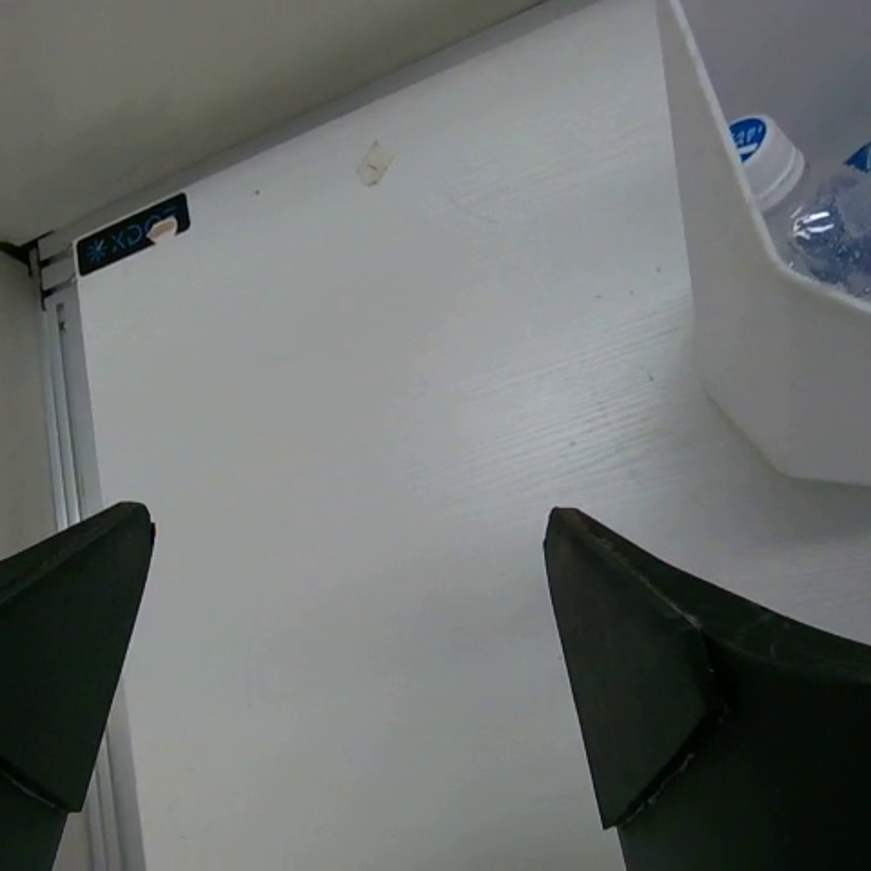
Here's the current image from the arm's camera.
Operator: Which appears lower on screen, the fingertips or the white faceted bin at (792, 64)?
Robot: the fingertips
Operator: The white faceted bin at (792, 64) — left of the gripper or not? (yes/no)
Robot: no
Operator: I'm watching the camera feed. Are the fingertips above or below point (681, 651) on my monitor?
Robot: above
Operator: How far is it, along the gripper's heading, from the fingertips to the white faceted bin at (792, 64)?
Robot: 0.165m
